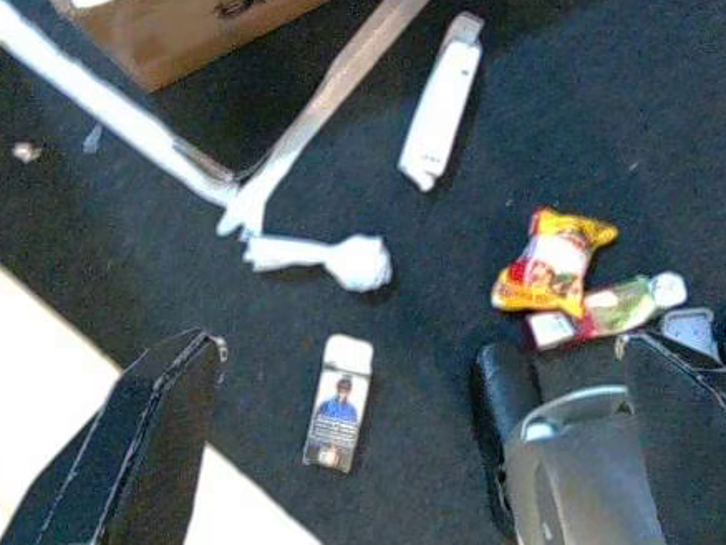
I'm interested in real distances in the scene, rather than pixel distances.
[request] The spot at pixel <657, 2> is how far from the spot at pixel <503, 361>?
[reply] ~39.3 cm
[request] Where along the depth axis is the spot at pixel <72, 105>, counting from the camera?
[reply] ~67.8 cm
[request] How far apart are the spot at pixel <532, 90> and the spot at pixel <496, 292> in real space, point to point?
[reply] ~20.5 cm
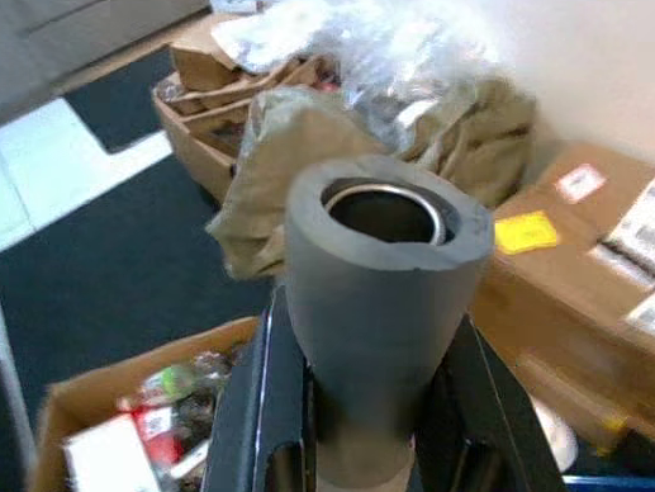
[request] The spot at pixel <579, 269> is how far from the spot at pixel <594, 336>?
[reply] ~9.9 cm
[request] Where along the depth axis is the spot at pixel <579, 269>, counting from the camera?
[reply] ~76.6 cm
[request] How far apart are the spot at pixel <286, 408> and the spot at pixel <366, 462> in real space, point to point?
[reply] ~2.6 cm
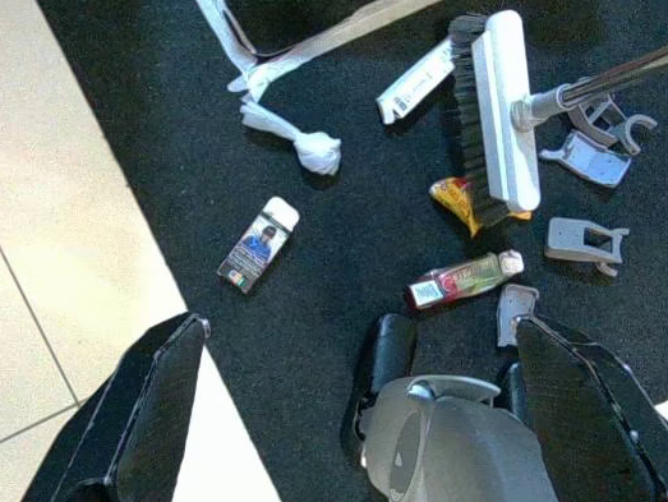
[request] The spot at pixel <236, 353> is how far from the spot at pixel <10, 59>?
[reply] ~48.0 cm
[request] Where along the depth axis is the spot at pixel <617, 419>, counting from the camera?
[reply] ~7.5 cm
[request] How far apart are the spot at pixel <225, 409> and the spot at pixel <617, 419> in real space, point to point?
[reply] ~64.4 cm
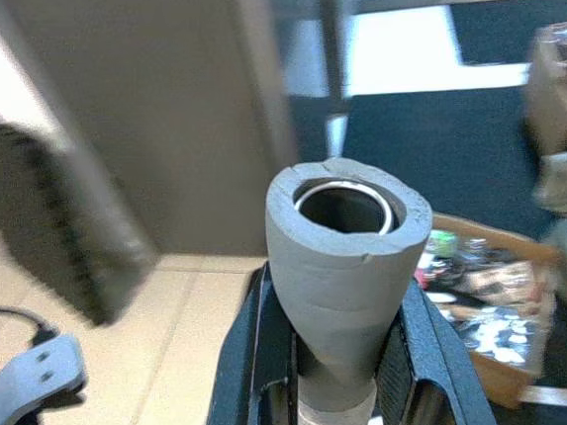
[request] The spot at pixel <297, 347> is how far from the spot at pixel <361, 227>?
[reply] ~2.6 cm
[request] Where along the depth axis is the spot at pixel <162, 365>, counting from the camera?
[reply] ~106.9 cm
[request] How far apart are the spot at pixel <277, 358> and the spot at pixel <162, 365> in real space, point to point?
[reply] ~111.7 cm
